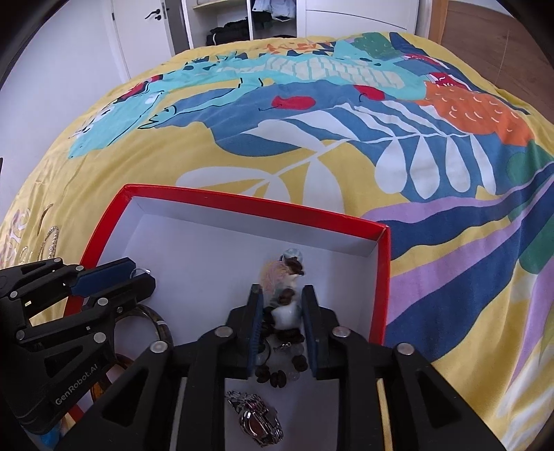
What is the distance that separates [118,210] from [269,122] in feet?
0.604

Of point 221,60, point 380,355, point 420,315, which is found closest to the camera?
point 380,355

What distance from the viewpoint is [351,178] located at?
16.7 centimetres

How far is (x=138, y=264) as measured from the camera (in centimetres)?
14.5

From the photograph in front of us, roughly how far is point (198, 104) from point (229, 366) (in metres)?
0.356

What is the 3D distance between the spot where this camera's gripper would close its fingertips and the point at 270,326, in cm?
2.3

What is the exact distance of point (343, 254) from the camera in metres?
0.137

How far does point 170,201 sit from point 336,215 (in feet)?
0.384

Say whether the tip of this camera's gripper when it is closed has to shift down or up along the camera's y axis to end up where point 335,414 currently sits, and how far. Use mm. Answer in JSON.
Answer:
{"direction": "down", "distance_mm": 65}

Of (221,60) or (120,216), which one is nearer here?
(120,216)

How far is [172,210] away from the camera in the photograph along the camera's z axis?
0.501 feet

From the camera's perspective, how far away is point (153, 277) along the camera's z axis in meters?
0.140

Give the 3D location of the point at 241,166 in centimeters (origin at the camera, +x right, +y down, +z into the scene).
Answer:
(-3.7, -6.4, 18.4)

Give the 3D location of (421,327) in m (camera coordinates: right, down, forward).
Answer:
(0.089, 0.058, 0.107)

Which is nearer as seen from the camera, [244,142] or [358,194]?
[358,194]

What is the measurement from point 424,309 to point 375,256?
0.173 feet

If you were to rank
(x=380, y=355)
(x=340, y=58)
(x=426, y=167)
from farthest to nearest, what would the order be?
(x=340, y=58), (x=426, y=167), (x=380, y=355)

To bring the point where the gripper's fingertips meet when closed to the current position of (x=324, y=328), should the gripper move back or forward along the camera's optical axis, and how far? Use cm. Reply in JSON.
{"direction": "back", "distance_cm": 5.4}

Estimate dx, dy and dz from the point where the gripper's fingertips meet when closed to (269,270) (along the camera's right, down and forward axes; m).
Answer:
(-0.009, -0.016, 0.004)

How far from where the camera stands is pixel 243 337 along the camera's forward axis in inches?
2.81

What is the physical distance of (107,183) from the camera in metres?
0.202

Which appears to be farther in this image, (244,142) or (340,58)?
(340,58)

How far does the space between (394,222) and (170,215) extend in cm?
17.8

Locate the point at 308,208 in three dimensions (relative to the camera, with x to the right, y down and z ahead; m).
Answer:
(0.015, -0.016, 0.117)

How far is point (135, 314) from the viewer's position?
123 mm

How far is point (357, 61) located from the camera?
41.9 cm

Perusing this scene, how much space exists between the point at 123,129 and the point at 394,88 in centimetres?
52.3
